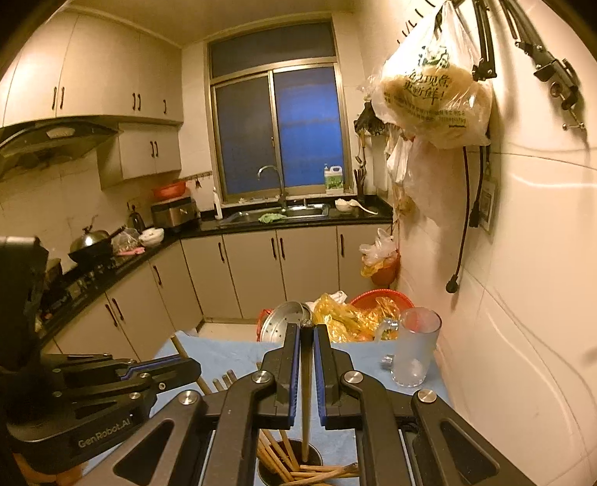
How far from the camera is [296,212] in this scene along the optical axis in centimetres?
163.5

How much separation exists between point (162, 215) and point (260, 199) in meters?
0.832

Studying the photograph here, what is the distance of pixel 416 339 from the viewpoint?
34.0cm

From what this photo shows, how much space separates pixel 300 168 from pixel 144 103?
4.523ft

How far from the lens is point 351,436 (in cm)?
29.4

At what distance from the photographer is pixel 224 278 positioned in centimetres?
161.0

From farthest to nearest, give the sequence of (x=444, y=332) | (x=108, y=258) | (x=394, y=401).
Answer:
(x=108, y=258), (x=444, y=332), (x=394, y=401)

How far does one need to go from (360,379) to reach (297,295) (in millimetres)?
1547

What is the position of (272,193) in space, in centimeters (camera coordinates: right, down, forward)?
(-21.9, -42.5, 202.0)

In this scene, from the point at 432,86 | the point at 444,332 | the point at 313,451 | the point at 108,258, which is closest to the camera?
the point at 313,451

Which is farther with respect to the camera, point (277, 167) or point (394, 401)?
point (277, 167)

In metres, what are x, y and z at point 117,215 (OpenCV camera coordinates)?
(-1.401, -0.252, 1.457)

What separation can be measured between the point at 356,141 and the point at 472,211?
1.451 meters

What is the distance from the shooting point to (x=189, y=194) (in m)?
1.966

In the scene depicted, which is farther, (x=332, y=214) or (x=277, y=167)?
(x=277, y=167)

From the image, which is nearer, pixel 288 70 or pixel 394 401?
pixel 394 401

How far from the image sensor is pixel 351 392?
0.067 metres

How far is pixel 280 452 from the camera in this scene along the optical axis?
0.211 meters

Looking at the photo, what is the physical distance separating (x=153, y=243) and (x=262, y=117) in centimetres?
131.6

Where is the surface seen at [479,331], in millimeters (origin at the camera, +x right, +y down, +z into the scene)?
(422, 193, 408)

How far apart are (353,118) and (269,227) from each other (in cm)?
109.4

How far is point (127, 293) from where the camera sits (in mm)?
1013

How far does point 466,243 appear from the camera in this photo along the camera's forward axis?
1.616ft
